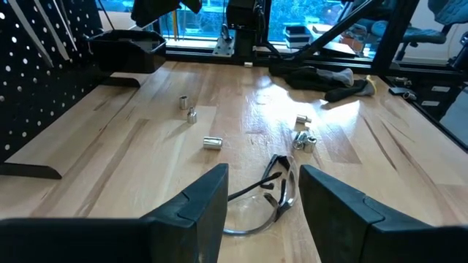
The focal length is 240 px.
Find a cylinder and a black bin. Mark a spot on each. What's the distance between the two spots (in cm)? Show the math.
Cylinder: pixel (212, 142), depth ≈ 34.3 cm
Black bin: pixel (129, 50), depth ≈ 38.6 cm
Difference in the image plane ≈ 20.5 cm
Depth difference = 38.6 − 34.3 = 4.3 cm
Distance = √(difference in the image plane² + depth difference²) = √(20.5² + 4.3²) = 20.9 cm
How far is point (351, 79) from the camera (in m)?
0.536
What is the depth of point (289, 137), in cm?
38.2
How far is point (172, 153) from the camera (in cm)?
33.5
